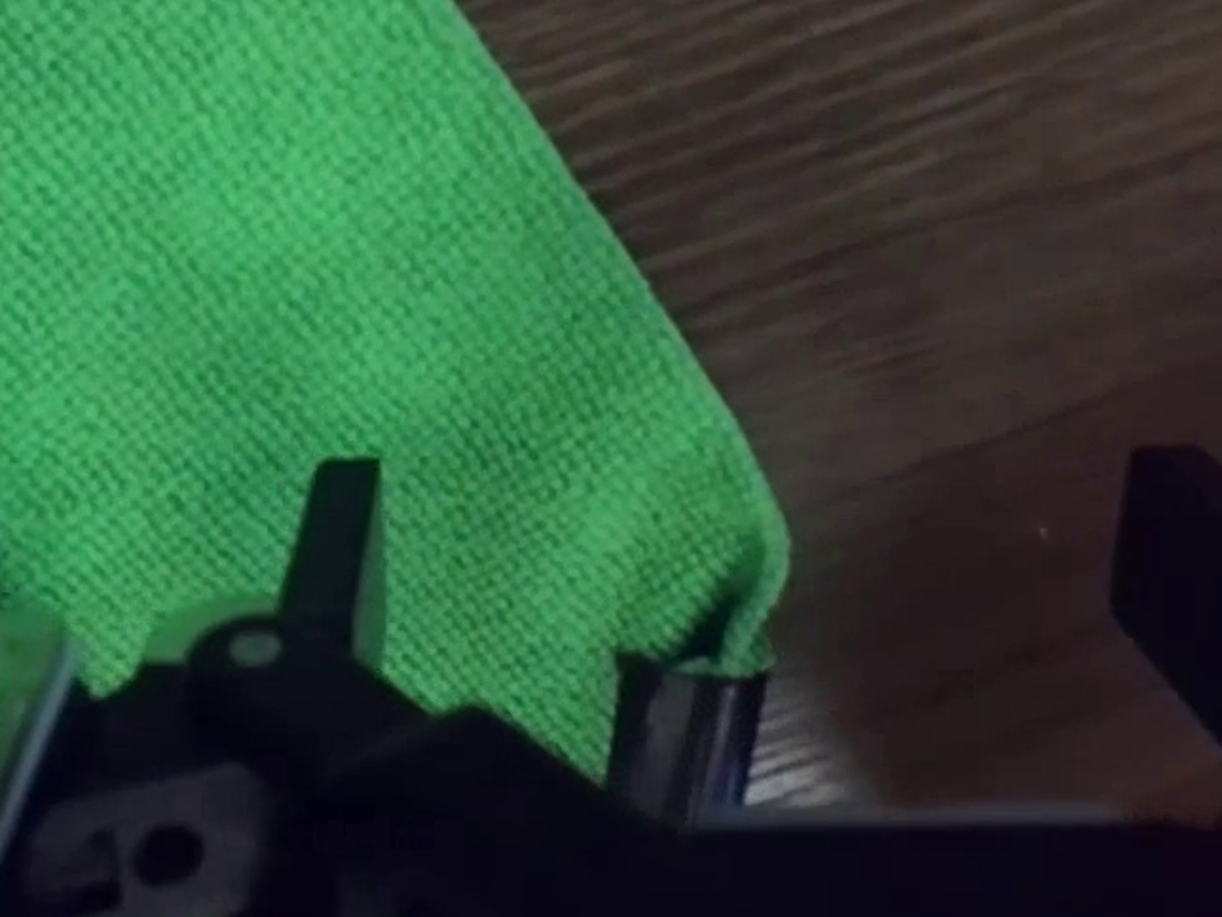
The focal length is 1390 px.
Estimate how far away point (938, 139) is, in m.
0.177
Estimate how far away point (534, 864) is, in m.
0.083
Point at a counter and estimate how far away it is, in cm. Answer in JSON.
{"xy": [1019, 44], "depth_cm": 17.4}
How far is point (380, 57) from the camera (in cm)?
16.5
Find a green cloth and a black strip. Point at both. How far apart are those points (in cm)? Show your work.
Green cloth: pixel (166, 141), depth ≈ 16.6 cm
Black strip: pixel (687, 728), depth ≈ 18.4 cm
Offset in the image plane ≈ 9.8 cm
Depth offset = 18.4 − 16.6 = 1.8 cm
Total distance = √(offset in the image plane² + depth offset²) = √(9.8² + 1.8²) = 10.0 cm
